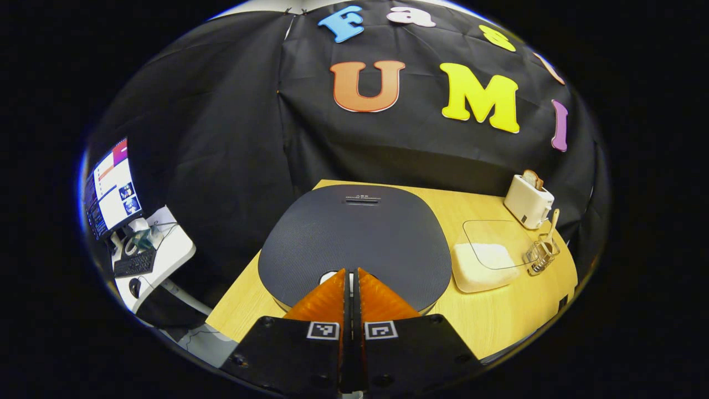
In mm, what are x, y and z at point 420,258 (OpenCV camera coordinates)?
(65, 63, 153)

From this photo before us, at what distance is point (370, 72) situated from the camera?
20.06 inches

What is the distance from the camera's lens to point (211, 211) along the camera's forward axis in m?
0.632

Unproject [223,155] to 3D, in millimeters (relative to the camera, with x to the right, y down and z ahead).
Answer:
(-556, -221, 577)

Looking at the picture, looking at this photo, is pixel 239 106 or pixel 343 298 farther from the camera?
pixel 239 106

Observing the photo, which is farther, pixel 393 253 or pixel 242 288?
pixel 242 288

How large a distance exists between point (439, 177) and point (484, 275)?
1.665 feet

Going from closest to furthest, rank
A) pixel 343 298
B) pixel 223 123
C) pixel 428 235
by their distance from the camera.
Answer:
pixel 343 298 < pixel 428 235 < pixel 223 123

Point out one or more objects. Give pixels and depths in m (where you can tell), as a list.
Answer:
- monitor [111,189]
- white button [329,275]
- wooden table [498,316]
- rice cooker [354,232]: 0.187 m
- white desk [167,255]
- clear lid [496,244]

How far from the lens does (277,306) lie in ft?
0.780

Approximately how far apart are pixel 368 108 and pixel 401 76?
209mm

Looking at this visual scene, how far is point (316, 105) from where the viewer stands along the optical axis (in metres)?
0.615

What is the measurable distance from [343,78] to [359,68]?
81 millimetres

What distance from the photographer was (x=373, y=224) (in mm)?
198

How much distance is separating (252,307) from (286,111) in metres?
0.814

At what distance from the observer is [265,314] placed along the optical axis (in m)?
0.216

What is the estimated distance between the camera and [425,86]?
0.471 meters

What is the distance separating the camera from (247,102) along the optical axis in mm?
540
